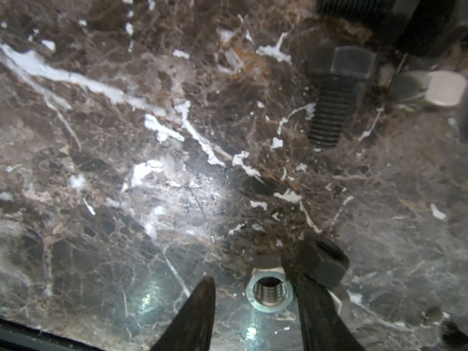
Q: How do I reposition the tool tip sideways and up or down so it's aimed at the silver nut at (269, 293) in millimeters? A rough figure will do.
A: 7 mm right and 13 mm down
Q: To center the gripper's aim on the black nut at (322, 260), which vertical direction in the camera picture?
A: up
Q: Is the fingertip distance to the black screw at (342, 66) shorter than 200 mm? (yes/no)
A: yes
Q: In the left-right direction, how far is the black nut at (322, 260) from the fingers in millimeters? A rough figure will do.
A: 28 mm right
Q: Tell me the distance between the camera and the black nut at (322, 260). (Unit: millimeters) A rough figure will do.
A: 86 mm
